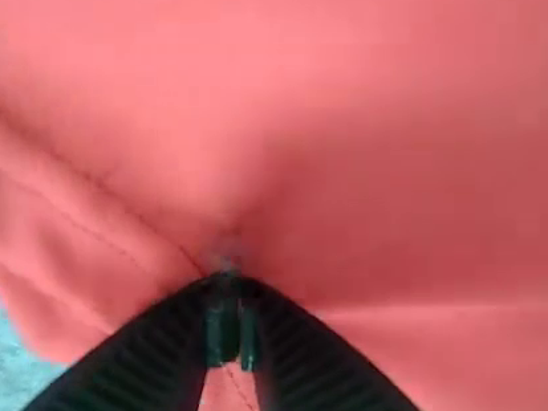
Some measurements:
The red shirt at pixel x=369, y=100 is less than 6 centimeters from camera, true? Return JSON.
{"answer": false}

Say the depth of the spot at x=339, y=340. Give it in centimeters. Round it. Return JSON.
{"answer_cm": 11}

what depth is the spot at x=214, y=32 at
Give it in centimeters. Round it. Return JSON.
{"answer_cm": 11}

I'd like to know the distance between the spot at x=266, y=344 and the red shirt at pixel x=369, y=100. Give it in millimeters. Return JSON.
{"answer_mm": 50}

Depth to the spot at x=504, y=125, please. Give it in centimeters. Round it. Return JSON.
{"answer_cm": 12}

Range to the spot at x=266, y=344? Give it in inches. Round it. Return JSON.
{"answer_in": 4}

